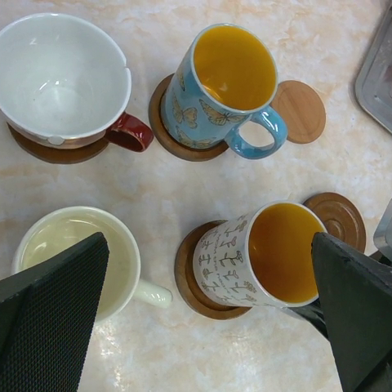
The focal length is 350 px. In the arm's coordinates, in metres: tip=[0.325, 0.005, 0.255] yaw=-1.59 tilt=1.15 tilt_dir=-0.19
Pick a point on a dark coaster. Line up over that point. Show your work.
Dark coaster: pixel (193, 283)
Going straight down, the gripper lands at: (129, 267)
Offset right in the image ≈ 0.066 m
Offset up in the image ≈ -0.017 m
Image right, in the arm's axes = (cos(yaw), sin(yaw)) = (cos(-1.59), sin(-1.59)) = (-0.019, -1.000)
Image up, in the arm's axes = (-sin(yaw), cos(yaw)) = (1.000, -0.019)
Move = offset right · image right + offset up · image up = 0.066 · (-0.019, -1.000) + (-0.017) · (1.000, -0.019) = (-0.018, -0.066) m
Target = tip + move = (0.325, 0.005) + (-0.018, -0.066) = (0.307, -0.061) m
Length of the move = √((-0.018)² + (-0.066)²) = 0.068 m
Already lined up (within 0.02 m)? 0.068 ≥ 0.02, so no
